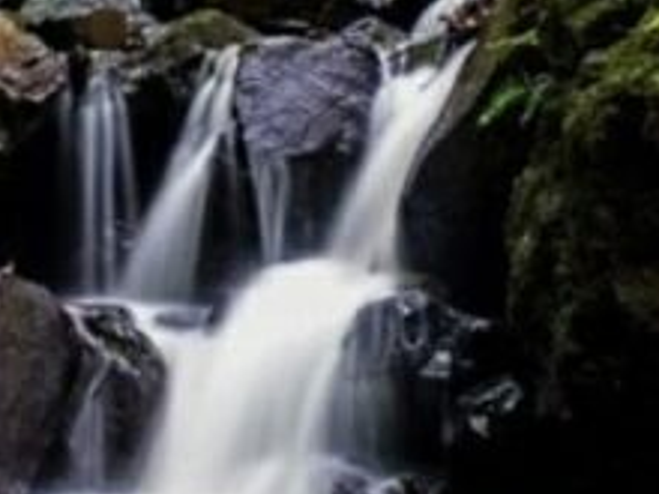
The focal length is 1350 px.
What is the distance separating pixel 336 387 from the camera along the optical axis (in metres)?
5.63

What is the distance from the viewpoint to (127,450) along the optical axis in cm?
567

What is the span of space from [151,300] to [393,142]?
58.5 inches

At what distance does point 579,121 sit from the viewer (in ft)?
14.1

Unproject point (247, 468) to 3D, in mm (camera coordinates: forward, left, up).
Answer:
(5593, 343, -908)

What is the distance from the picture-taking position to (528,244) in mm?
4639

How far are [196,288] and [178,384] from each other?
107 centimetres

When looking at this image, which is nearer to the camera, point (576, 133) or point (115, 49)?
point (576, 133)

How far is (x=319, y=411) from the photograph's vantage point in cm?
564

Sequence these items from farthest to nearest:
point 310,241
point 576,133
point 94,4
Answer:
point 94,4, point 310,241, point 576,133

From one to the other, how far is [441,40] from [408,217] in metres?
1.77

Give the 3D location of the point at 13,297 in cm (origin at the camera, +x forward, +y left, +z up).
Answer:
(525, 125, -20)

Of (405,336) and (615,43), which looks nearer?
(615,43)

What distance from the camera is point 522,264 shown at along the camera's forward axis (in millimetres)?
4673

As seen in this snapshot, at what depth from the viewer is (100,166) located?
7.20 m

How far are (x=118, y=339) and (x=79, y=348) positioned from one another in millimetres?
237

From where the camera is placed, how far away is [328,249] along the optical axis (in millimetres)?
6813

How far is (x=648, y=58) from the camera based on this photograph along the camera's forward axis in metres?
4.04

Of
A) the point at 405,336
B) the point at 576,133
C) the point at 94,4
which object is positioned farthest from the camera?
the point at 94,4

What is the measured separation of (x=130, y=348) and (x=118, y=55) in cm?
238

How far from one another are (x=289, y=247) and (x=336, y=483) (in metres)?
1.84

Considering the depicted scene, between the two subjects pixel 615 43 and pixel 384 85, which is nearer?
pixel 615 43

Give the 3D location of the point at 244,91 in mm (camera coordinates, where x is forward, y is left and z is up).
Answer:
(7145, 455, 829)
